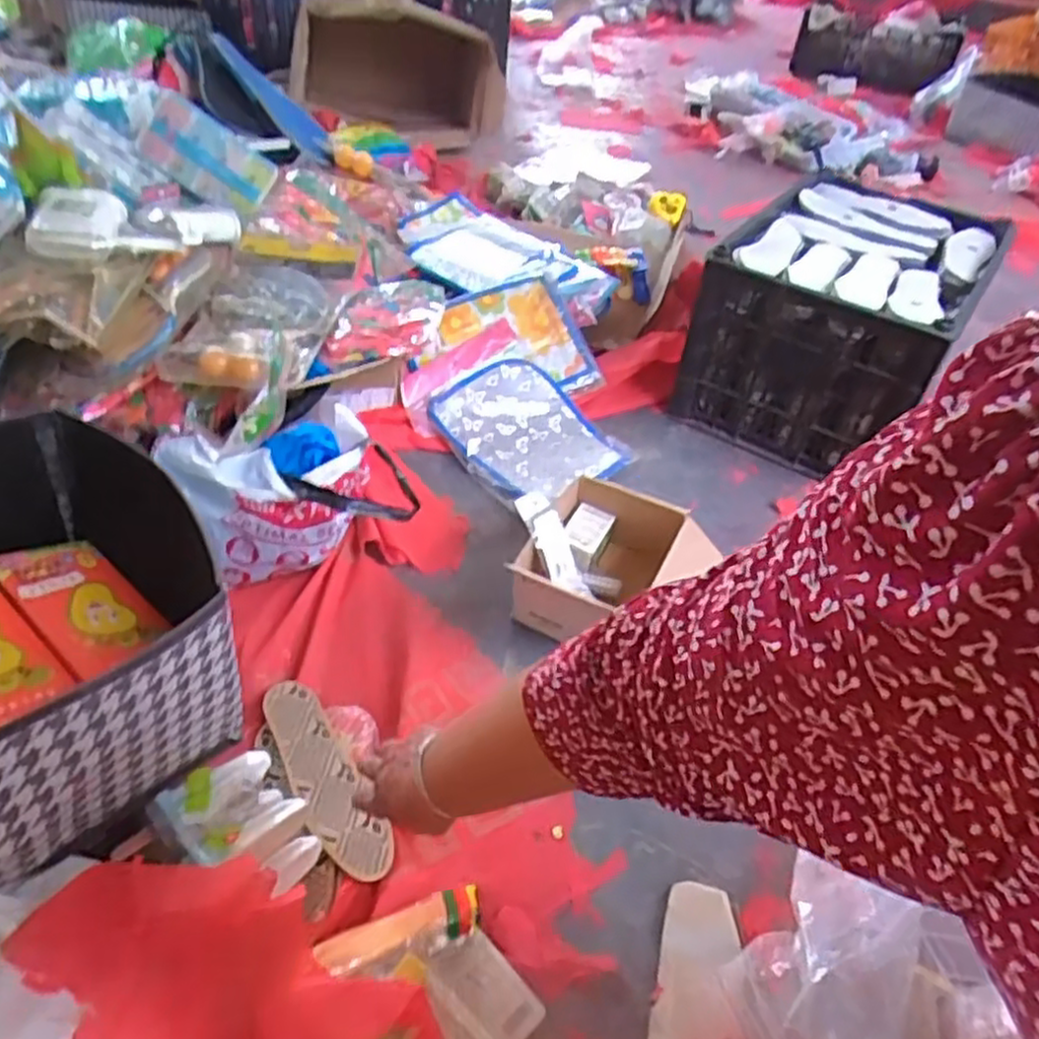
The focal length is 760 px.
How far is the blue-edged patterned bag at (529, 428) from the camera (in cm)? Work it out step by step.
Opposite edges: (489, 364), (607, 478)
Real size ~ 24.9 cm
Apparent size = sqrt((607 - 489)**2 + (478 - 364)**2) = 164 px
Distance from the camera = focal length * real size / apparent size = 760 * 24.9 / 164 = 115.4 cm
